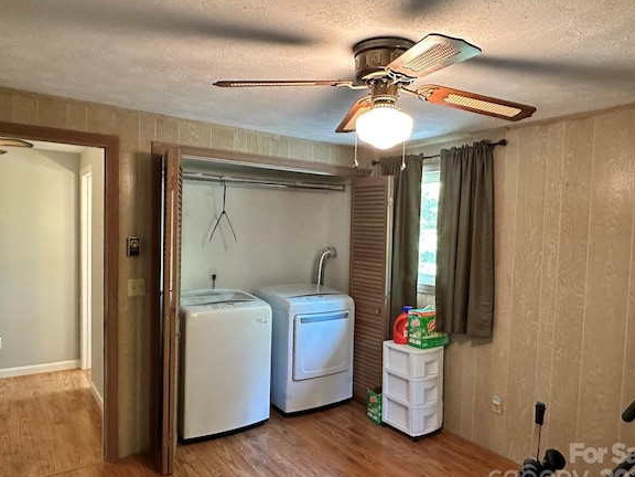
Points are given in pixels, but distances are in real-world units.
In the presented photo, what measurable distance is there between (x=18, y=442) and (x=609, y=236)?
13.6 ft

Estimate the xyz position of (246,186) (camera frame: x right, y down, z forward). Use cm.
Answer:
(-65, -48, 416)

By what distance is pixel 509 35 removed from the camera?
160cm

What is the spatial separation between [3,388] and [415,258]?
398cm

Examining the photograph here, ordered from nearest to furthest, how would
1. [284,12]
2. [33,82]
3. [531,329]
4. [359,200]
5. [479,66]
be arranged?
[284,12] → [479,66] → [33,82] → [531,329] → [359,200]

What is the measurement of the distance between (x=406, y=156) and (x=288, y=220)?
1343 millimetres

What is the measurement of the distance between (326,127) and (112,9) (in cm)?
190

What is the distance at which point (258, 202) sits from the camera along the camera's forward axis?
168 inches

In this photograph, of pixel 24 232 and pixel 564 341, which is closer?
pixel 564 341

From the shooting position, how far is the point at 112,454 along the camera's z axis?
3010 millimetres

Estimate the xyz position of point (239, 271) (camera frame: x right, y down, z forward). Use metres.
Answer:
(-0.72, 0.31, 4.21)

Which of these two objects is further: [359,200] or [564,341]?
[359,200]

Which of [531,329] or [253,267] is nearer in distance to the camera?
[531,329]

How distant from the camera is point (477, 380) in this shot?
10.8 feet

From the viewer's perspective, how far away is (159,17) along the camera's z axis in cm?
155

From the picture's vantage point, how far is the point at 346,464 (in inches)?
117

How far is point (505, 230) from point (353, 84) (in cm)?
188

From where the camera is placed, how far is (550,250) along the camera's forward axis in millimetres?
2819

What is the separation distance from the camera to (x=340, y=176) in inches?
161

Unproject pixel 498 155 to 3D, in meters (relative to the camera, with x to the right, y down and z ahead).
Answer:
(1.27, -0.58, 3.12)

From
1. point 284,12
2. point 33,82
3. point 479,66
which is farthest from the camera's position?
point 33,82

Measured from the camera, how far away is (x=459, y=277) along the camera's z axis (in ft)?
10.5

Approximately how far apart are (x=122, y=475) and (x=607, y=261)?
3.21 metres
